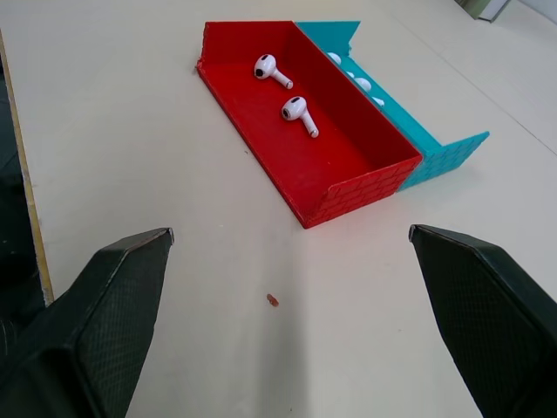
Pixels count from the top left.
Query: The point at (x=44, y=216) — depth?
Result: Close to 15.6cm.
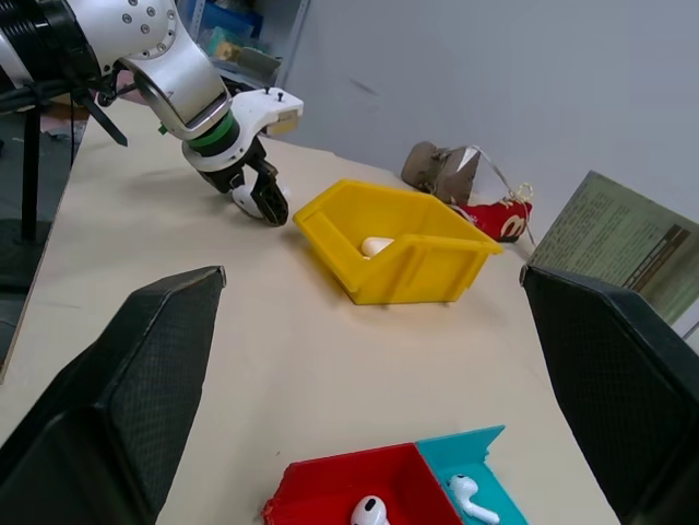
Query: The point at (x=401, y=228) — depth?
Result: Close to 52.4cm.
